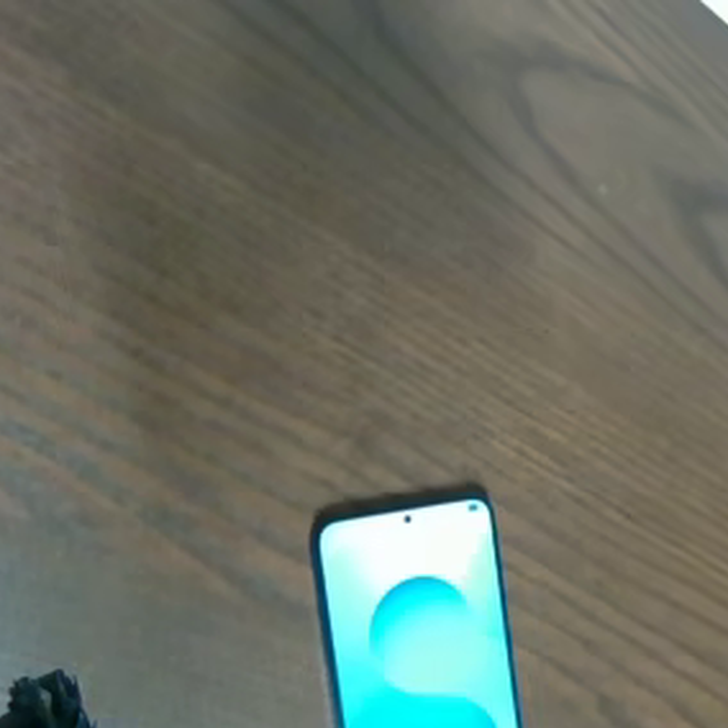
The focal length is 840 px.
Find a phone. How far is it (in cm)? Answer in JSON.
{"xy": [406, 549], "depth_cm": 32.3}
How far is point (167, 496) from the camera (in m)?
0.291
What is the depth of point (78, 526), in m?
0.277
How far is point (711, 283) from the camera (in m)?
0.414
